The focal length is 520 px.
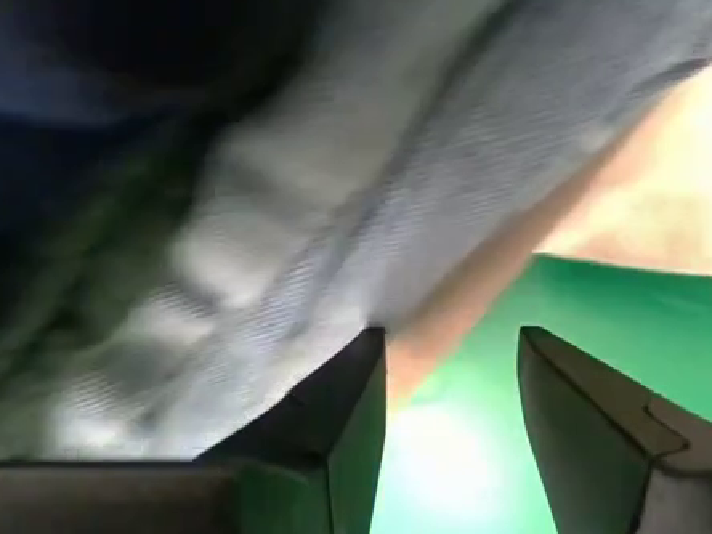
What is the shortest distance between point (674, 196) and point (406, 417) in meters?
0.10

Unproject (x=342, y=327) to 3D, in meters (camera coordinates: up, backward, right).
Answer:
(-0.015, -0.131, -0.003)

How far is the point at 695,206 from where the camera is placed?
0.329ft

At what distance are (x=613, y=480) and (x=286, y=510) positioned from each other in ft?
0.15

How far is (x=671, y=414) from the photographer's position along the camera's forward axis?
0.203ft

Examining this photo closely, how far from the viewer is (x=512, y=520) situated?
149 millimetres

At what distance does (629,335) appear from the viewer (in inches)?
4.55

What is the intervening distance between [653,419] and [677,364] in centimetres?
6.2

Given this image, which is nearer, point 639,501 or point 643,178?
point 639,501

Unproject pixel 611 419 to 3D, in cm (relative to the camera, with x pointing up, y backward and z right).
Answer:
(-2.0, -6.5, 3.4)

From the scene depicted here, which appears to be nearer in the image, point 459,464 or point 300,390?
point 300,390

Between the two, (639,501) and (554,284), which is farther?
(554,284)

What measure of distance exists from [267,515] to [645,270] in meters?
0.10

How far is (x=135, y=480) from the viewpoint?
3.7 cm

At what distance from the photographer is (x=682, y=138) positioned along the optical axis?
0.322 feet

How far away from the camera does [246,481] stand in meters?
0.04

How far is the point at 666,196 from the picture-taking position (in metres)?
0.10

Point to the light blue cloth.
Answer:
(377, 215)
